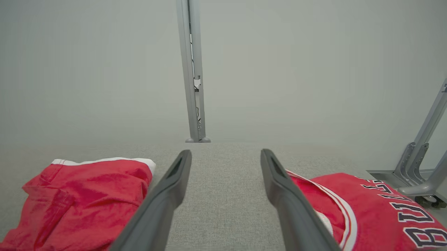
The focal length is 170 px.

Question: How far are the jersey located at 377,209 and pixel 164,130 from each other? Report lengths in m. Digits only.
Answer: 0.722

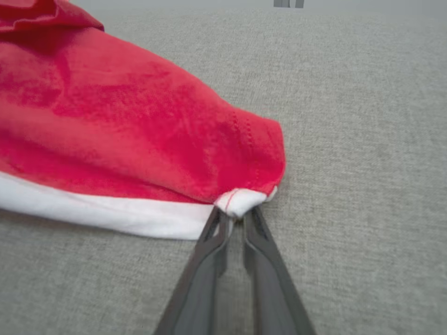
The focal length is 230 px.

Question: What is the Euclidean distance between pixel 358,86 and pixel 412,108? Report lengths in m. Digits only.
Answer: 0.032

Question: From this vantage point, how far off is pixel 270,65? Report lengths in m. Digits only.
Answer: 0.165

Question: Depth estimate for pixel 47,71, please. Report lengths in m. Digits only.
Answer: 0.132

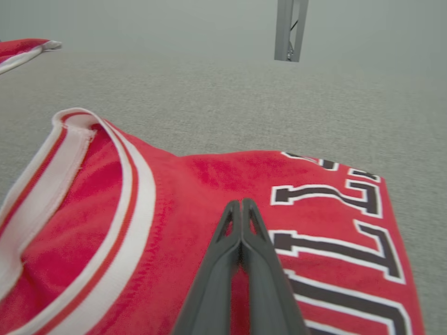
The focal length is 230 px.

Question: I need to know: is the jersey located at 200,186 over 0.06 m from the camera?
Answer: yes

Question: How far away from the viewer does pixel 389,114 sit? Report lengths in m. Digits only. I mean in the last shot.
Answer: 0.220

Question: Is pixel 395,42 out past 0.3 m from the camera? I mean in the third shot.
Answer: yes

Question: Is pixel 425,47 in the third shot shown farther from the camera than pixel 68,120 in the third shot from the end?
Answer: no

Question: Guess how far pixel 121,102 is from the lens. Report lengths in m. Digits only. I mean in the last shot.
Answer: 0.276

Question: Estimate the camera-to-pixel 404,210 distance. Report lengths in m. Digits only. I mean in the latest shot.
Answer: 0.145

